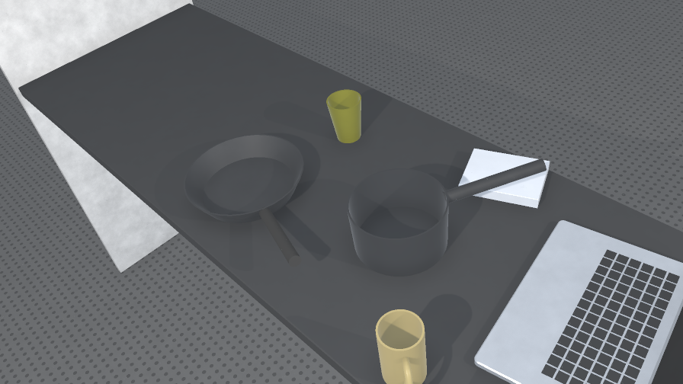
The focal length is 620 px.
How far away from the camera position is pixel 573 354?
0.883 meters

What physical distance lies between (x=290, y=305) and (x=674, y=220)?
1571 mm

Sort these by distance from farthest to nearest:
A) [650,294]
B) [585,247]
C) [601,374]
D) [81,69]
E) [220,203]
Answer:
1. [81,69]
2. [220,203]
3. [585,247]
4. [650,294]
5. [601,374]

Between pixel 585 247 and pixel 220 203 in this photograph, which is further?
pixel 220 203

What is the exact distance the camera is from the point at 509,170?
102.7 centimetres

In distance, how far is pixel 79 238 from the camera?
92.26 inches

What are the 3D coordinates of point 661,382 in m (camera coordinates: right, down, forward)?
(0.418, 0.249, 0.809)

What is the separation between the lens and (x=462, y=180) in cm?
115.7

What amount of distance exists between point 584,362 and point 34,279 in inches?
77.79

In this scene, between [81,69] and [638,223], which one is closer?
[638,223]

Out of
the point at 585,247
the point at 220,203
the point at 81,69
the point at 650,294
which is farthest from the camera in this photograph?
the point at 81,69

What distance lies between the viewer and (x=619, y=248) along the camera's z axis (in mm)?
1010

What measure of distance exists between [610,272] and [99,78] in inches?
52.47

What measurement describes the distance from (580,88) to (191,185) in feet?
6.466

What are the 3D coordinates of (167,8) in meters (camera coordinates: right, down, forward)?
(-0.526, -0.554, 1.869)

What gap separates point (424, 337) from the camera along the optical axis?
32.92 inches

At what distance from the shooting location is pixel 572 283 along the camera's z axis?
0.973 m

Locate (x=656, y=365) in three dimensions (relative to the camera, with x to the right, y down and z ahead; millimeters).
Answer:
(435, 240, 854)

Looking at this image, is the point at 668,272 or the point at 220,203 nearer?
the point at 668,272

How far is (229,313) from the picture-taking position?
2.000m

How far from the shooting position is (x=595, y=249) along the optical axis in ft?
3.330

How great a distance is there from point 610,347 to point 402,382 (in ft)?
0.993

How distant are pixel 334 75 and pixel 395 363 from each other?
85.6 centimetres
